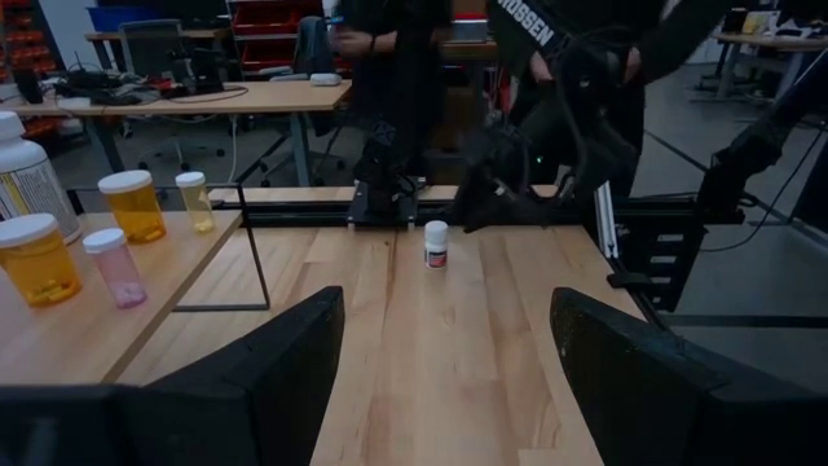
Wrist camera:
remaining TCP advance to the pink vial seen at <105, 244>? Reply in plain English.
8 inches from the fingertips.
How far to the side of the end effector does the pink vial seen at <105, 244> lie? Reply in plain English.
Maybe 10 inches to the left.
How far sideways must you move the gripper to be aligned with the small yellow vial seen at <127, 189>? Reply in plain English.
12 inches to the left, approximately.
How much more forward travel do the fingers need to be level with the small yellow vial seen at <127, 189>? Reply in plain English.
12 inches ahead.
